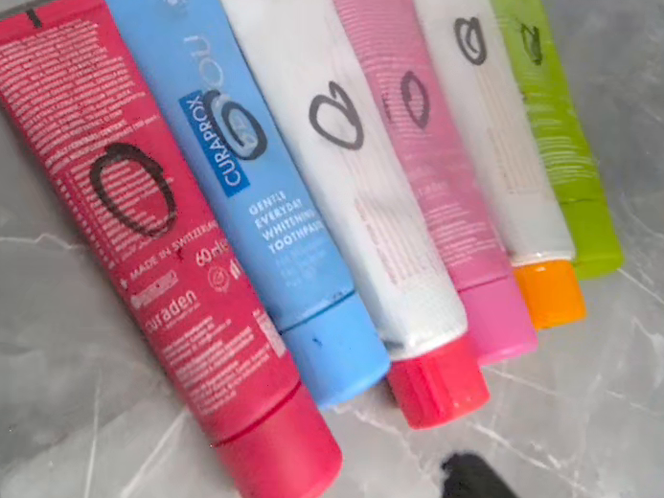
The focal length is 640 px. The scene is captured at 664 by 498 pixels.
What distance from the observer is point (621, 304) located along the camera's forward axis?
30.9cm

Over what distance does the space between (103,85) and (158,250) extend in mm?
49

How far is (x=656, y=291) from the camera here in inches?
12.80

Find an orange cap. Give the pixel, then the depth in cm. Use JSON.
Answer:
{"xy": [551, 295], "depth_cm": 24.4}

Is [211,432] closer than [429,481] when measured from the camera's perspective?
Yes

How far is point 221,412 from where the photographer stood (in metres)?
0.17

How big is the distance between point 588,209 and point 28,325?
0.21 metres

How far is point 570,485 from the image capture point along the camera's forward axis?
266 millimetres

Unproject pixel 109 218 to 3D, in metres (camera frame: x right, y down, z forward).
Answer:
(-0.060, -0.008, 0.165)

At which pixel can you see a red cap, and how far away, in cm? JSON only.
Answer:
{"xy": [440, 385], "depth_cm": 20.7}

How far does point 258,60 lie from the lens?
0.21 meters

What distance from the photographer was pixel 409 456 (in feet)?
0.75

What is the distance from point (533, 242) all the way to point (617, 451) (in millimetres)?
92

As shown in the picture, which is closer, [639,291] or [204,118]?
[204,118]

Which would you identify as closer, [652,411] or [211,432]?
[211,432]

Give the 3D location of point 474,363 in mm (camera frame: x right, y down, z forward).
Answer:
(41, 30, 212)

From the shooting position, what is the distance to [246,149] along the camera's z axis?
0.19m

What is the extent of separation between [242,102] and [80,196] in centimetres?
5.8

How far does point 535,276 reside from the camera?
244 millimetres
